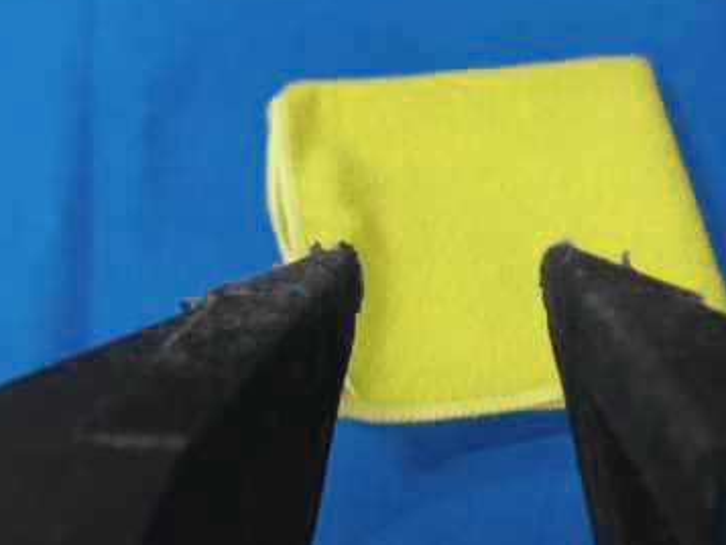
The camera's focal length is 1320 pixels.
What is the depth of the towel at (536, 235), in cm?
45.7
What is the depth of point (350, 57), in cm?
54.2
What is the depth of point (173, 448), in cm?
8.7
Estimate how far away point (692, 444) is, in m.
0.090
